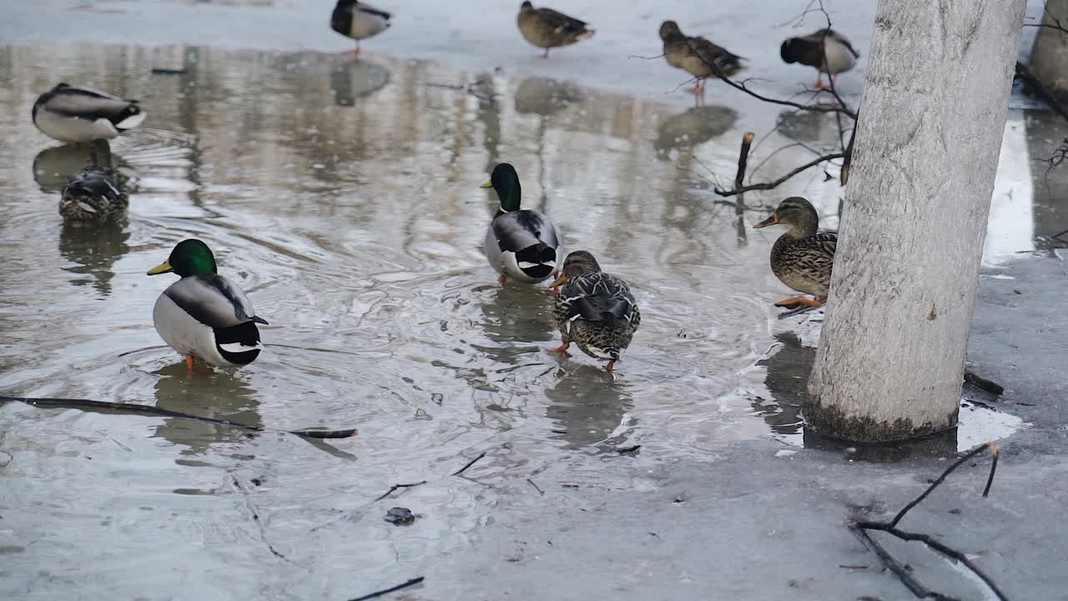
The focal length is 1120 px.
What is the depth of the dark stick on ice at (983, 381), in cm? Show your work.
Edges: (964, 374), (1004, 393)
Physical size ≈ 19.1 cm
Apparent size = √((1004 − 964)² + (393 − 374)²) = 44 px
Depth = focal length × physical size ÷ apparent size = 1120 × 19.1 ÷ 44 = 486.2 cm
